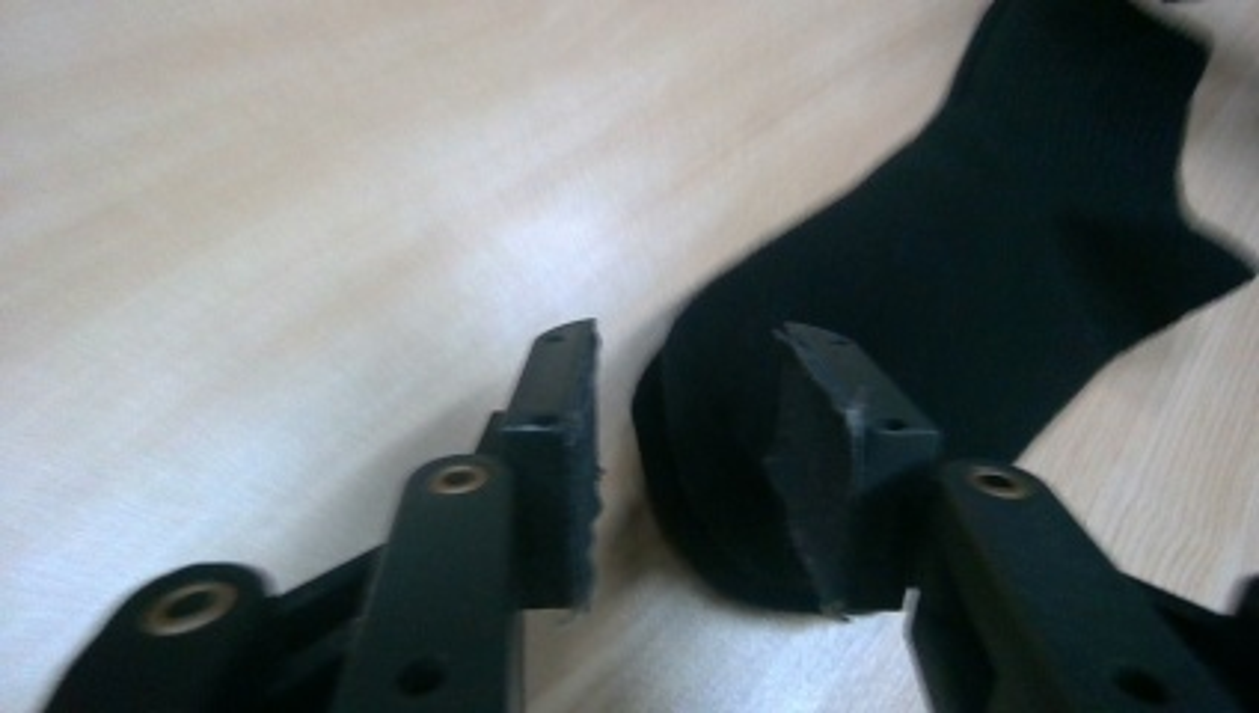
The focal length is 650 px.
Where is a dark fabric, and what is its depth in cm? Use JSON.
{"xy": [1008, 256], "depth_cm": 18.5}
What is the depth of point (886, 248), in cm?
17.7
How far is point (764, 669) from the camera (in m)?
0.121
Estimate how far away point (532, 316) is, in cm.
14.5
